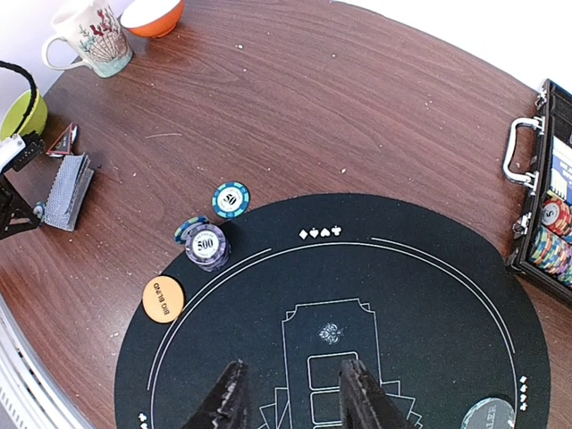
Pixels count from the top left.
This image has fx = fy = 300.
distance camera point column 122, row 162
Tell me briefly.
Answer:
Roughly 352 millimeters.
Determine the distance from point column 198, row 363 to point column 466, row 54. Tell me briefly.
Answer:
Roughly 533 millimeters.
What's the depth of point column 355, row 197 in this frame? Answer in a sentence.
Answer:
The camera is 304 millimeters from point column 355, row 197.
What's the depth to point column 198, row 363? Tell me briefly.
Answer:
Maybe 263 millimeters.
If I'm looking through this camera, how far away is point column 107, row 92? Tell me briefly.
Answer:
About 404 millimeters from the camera.
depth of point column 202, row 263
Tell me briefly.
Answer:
Depth: 273 millimeters.
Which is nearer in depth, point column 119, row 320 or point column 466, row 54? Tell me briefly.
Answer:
Point column 119, row 320, I think.
